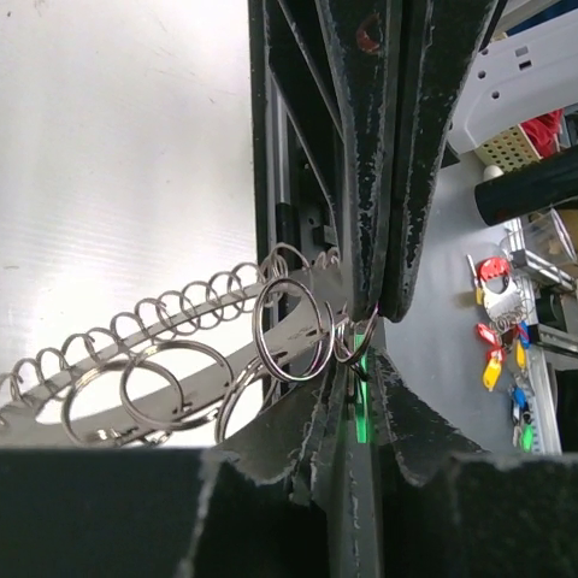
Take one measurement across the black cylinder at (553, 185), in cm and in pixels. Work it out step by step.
Actual size ≈ 6.4 cm
Opposite edges: (544, 159), (560, 202)
Size in the image = √((560 − 544)² + (202 − 159)²) = 46 px
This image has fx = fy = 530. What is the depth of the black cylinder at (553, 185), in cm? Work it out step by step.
Depth = focal length × actual size / size in the image = 530 × 6.4 / 46 = 73.7 cm
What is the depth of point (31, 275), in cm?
27.6
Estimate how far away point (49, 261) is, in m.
0.28
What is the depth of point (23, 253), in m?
0.28
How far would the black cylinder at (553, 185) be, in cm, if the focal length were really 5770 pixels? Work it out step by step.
Depth = focal length × actual size / size in the image = 5770 × 6.4 / 46 = 802.8 cm
